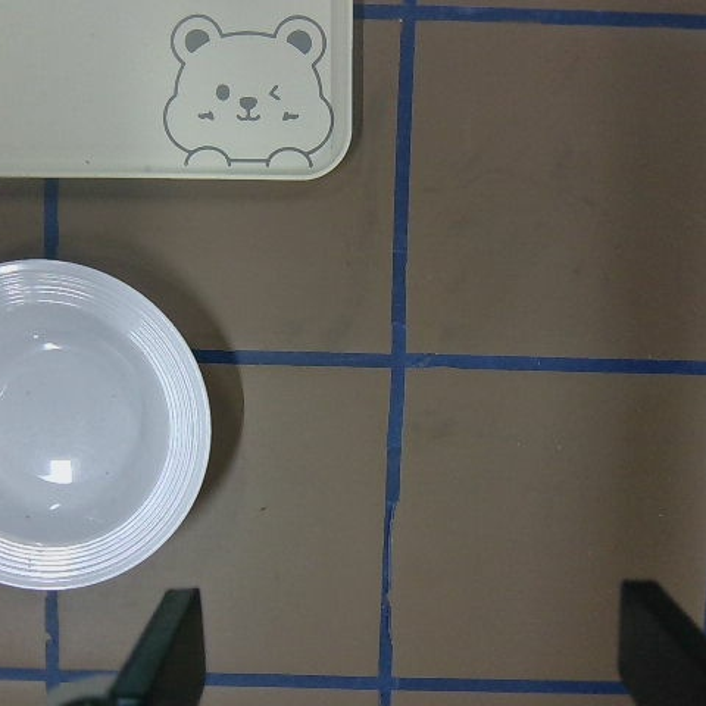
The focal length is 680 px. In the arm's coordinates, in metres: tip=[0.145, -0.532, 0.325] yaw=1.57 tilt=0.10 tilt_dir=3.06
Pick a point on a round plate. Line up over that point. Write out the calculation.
Round plate: at (47, 405)
Where the gripper would land: (371, 426)
Error right in the picture ≈ -0.229 m
Error up in the picture ≈ 0.021 m
Picture right, in the arm's axes = (cos(yaw), sin(yaw)) = (cos(1.57), sin(1.57)) = (0.001, 1.000)
Picture up, in the arm's axes = (-sin(yaw), cos(yaw)) = (-1.000, 0.001)
Move = error right × picture right + error up × picture up = -0.229 × (0.001, 1.000) + 0.021 × (-1.000, 0.001) = (-0.021, -0.229) m
Target = tip + move = (0.145, -0.532) + (-0.021, -0.229) = (0.124, -0.761) m
Length of the move = √((-0.021)² + (-0.229)²) = 0.230 m
Lined up before moving (within 0.02 m)? 0.230 ≥ 0.02, so no
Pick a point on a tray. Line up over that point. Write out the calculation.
Tray: at (178, 88)
Where the gripper would land: (371, 426)
Error right in the picture ≈ -0.128 m
Error up in the picture ≈ 0.238 m
Picture right, in the arm's axes = (cos(yaw), sin(yaw)) = (cos(1.57), sin(1.57)) = (0.001, 1.000)
Picture up, in the arm's axes = (-sin(yaw), cos(yaw)) = (-1.000, 0.001)
Move = error right × picture right + error up × picture up = -0.128 × (0.001, 1.000) + 0.238 × (-1.000, 0.001) = (-0.238, -0.128) m
Target = tip + move = (0.145, -0.532) + (-0.238, -0.128) = (-0.093, -0.660) m
Length of the move = √((-0.238)² + (-0.128)²) = 0.270 m
Lined up before moving (within 0.02 m)? 0.270 ≥ 0.02, so no
